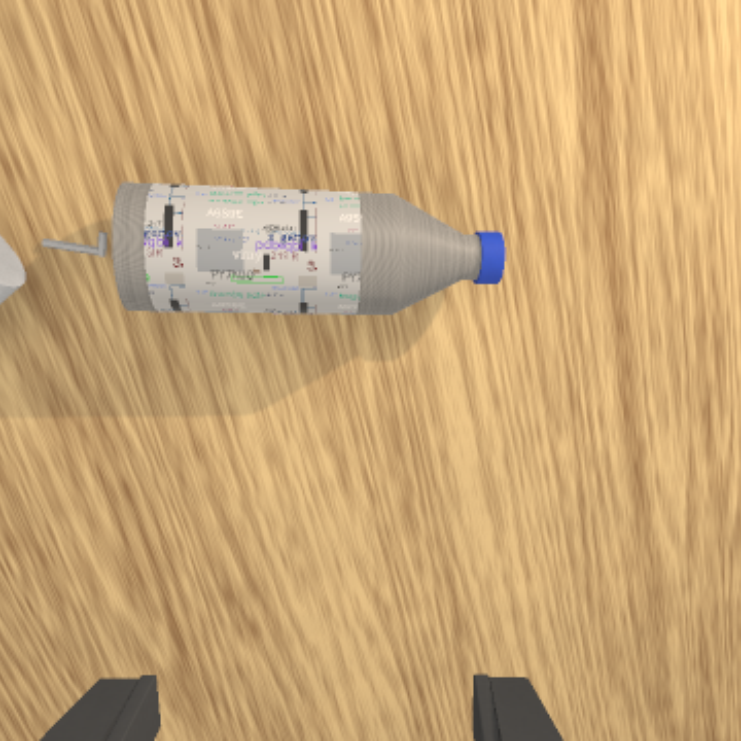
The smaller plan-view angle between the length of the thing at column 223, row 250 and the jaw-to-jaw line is 2 degrees.
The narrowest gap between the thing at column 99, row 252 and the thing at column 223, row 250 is 2 cm.
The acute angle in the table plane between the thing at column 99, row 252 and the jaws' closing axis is 10 degrees.
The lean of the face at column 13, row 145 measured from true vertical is 90 degrees.
